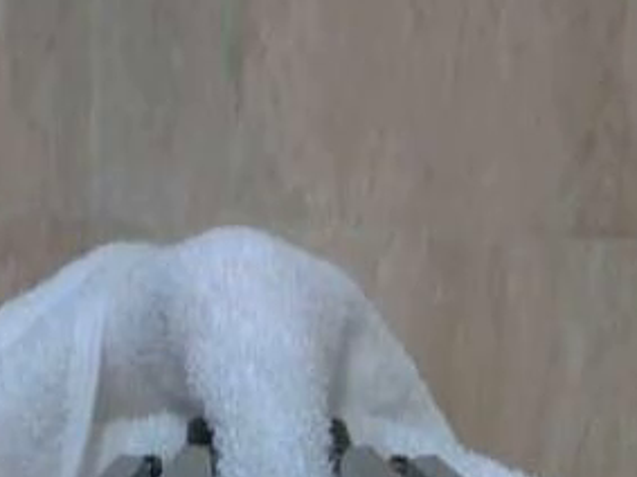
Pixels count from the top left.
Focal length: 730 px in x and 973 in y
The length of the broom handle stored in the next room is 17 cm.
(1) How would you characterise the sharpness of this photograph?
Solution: Blurry and low in detail.
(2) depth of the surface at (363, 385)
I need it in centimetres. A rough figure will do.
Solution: 22 cm
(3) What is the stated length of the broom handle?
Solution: 17 cm.
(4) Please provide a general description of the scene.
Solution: A white, fluffy cloth is bunched up in the lower part of the view, against a brownish, wood-like surface. Parts of a dark and grey gripper are visible at the bottom edge, close to the cloth.
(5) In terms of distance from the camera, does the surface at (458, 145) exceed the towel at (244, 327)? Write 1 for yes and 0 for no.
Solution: 1
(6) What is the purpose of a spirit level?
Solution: A spirit level is used to check whether a surface is perfectly horizontal or vertical.
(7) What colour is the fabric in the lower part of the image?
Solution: The fabric is white.
